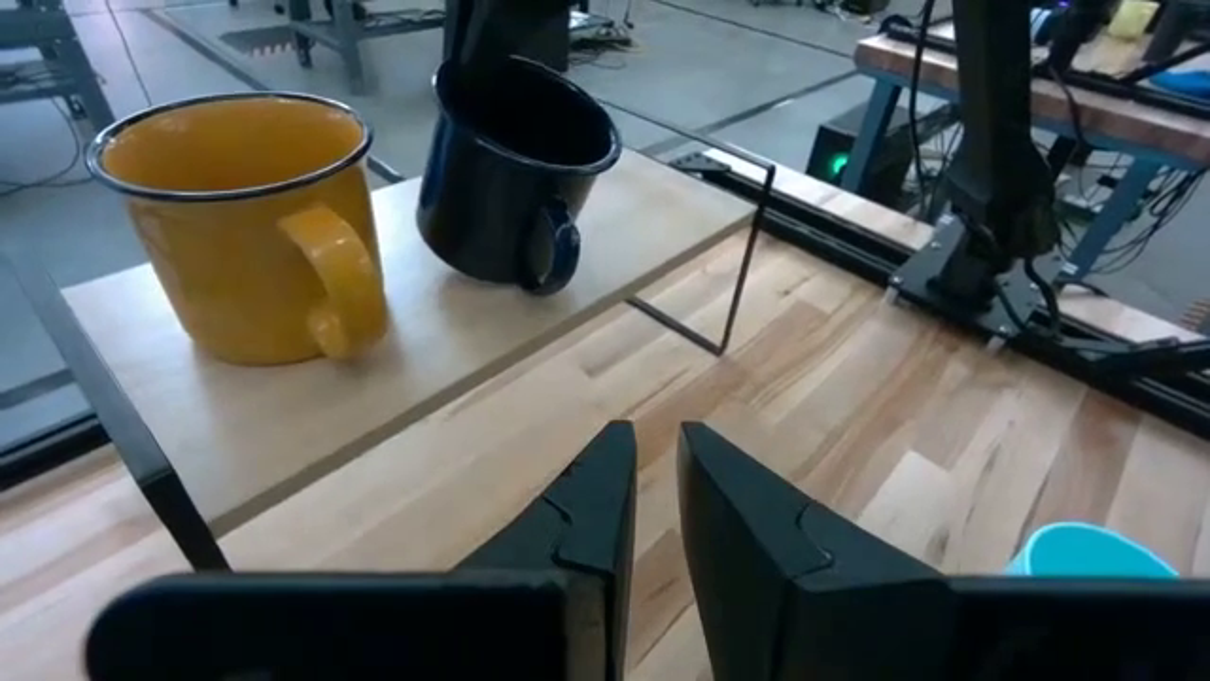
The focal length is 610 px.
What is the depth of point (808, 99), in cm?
382.9
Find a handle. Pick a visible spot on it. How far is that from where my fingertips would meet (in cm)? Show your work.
Where the fingertips would meet: at (665, 453), depth ≈ 11.0 cm
Handle: at (346, 320), depth ≈ 26.1 cm
Forward = object depth − fingertip depth = 26.1 − 11.0 = 15.1 cm
Right of the fingertips ≈ -12.2 cm
Down from the fingertips ≈ -3.0 cm
Total distance = √(forward² + right² + down²) = √(15.1² + (-12.2)² + (-3.0)²) = 19.6 cm
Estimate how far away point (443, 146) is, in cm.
31.6
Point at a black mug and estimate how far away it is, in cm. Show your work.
Location: (526, 135)
Opposite edges: (484, 278), (541, 64)
Apparent size = √((541 − 484)² + (278 − 64)²) = 221 px
Physical size ≈ 12.8 cm
Depth = focal length × physical size ÷ apparent size = 610 × 12.8 ÷ 221 = 35.3 cm
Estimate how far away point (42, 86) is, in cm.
241.9
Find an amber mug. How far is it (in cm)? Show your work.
Location: (233, 167)
Opposite edges: (224, 94), (248, 364)
Apparent size = √((248 − 224)² + (364 − 94)²) = 271 px
Physical size ≈ 13.6 cm
Depth = focal length × physical size ÷ apparent size = 610 × 13.6 ÷ 271 = 30.6 cm
